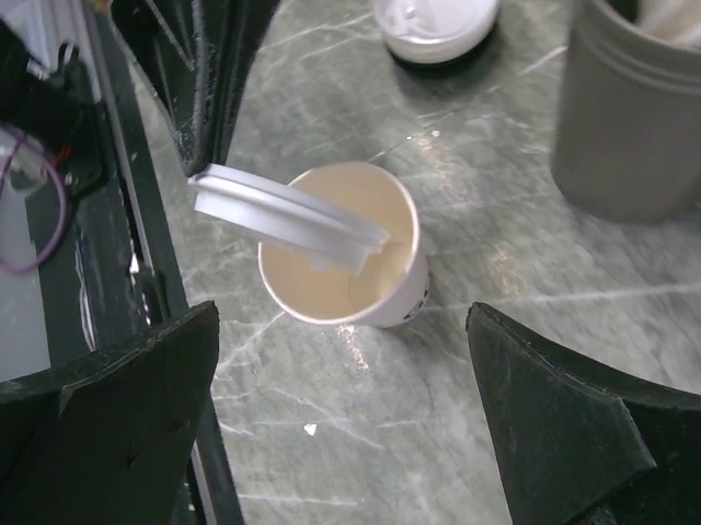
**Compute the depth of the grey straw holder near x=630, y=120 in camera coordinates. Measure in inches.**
Around 7 inches.

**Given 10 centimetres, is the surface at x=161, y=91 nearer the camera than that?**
Nope.

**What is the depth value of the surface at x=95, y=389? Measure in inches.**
Around 3 inches.

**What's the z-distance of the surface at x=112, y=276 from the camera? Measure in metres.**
Around 0.41 metres.

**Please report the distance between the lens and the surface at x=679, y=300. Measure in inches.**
Around 10 inches.

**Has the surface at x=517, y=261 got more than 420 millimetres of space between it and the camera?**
Nope.

